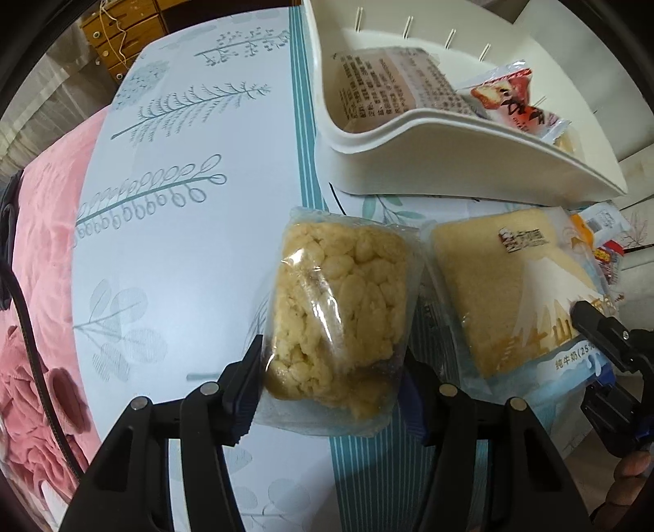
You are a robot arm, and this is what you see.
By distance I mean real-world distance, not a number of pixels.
> Any idea how far pixel (205, 358) is from pixel (203, 332)?
approx. 1.6 centimeters
> Which is farther away in this picture, pixel (205, 358) or pixel (348, 266)?
pixel (205, 358)
> Quick check: how far is pixel (407, 80) from pixel (433, 75)?
approx. 2.2 centimeters
